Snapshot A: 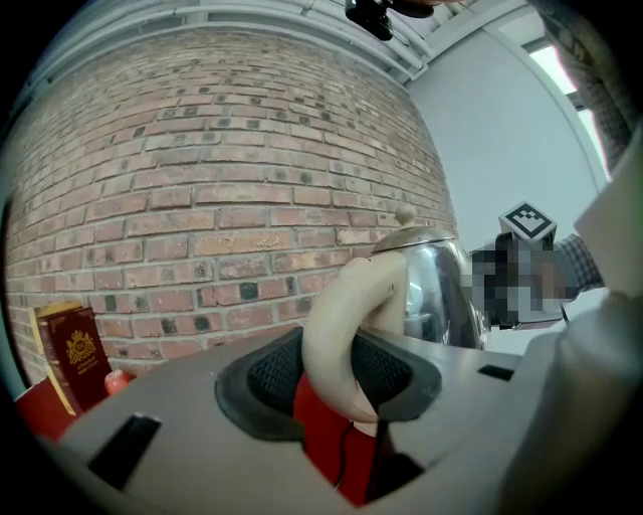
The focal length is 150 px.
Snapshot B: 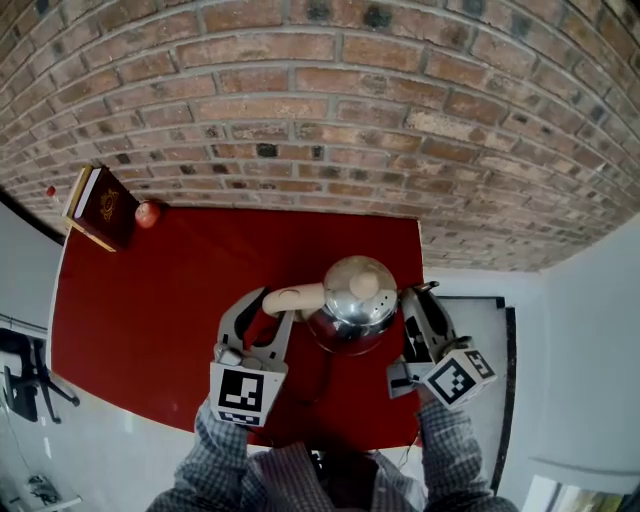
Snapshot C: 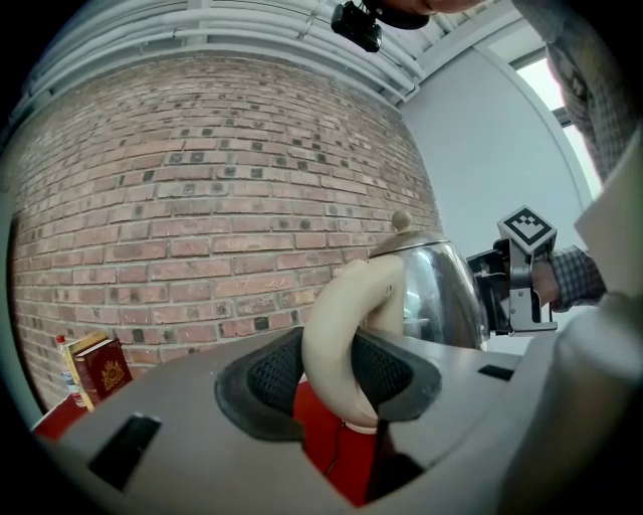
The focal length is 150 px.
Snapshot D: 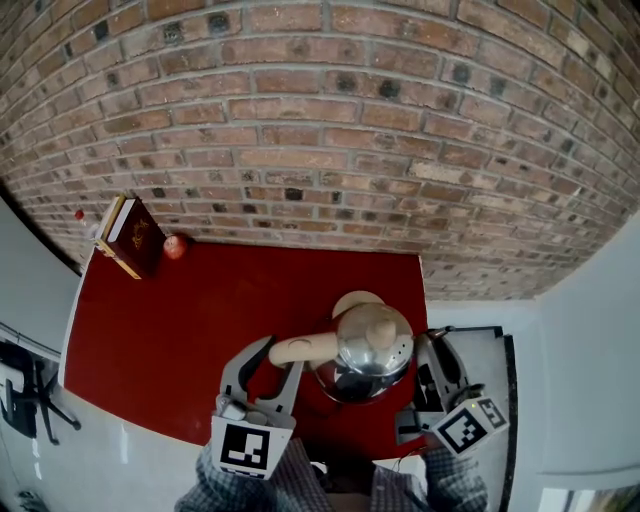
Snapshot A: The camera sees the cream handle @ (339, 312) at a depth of 3.6 in.
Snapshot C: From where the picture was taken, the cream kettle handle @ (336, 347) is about 3.4 in away.
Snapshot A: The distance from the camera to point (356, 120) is 20.3 in.
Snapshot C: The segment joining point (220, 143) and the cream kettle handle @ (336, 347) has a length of 24.9 in.
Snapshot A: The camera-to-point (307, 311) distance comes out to 14.9 in.
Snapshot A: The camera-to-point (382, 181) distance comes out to 21.3 in.
